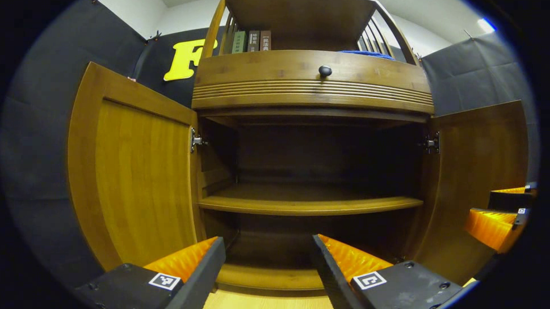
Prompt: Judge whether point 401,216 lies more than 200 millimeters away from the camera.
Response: yes

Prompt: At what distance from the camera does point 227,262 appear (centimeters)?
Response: about 48.3 centimeters

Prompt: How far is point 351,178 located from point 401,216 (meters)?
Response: about 0.273 meters

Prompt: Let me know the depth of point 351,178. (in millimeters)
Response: about 653 millimeters

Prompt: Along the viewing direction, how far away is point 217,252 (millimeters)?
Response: about 122 millimeters

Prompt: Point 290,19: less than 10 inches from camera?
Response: no

